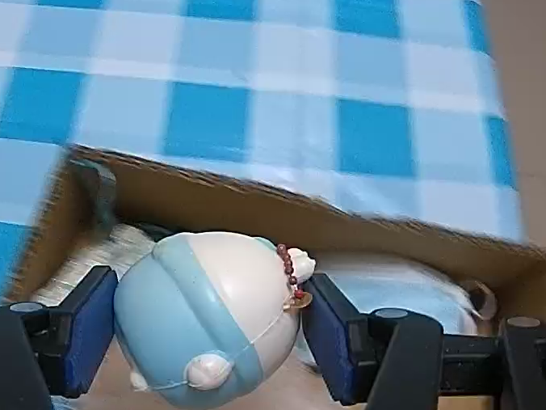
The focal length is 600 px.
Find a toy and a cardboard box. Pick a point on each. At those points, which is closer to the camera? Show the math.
Toy: at (207, 310), depth ≈ 12.8 cm
Cardboard box: at (292, 409), depth ≈ 26.9 cm
Depths: 12.8 < 26.9
Closer to the camera: toy
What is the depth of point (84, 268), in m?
0.272
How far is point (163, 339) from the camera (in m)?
0.128
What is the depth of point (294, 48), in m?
0.403
